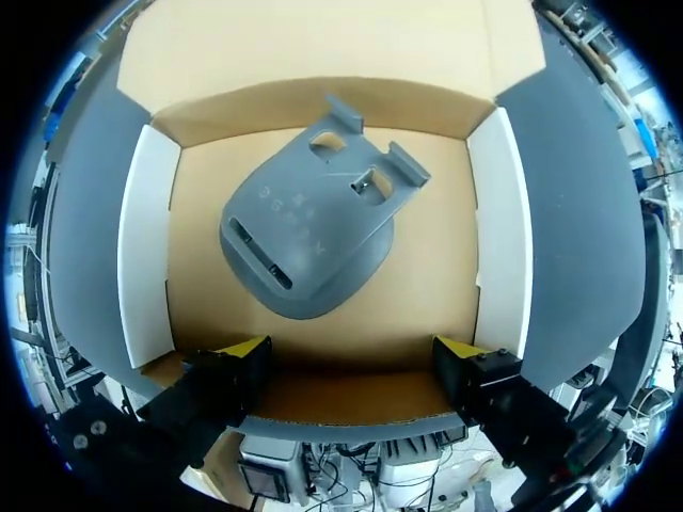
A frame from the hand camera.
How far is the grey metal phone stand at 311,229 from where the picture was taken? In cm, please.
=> 10.2 cm
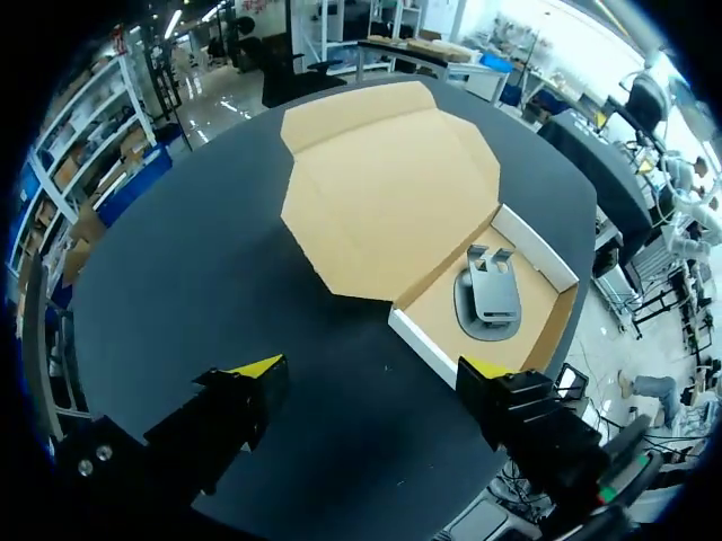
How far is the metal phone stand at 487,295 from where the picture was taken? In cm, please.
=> 22.6 cm
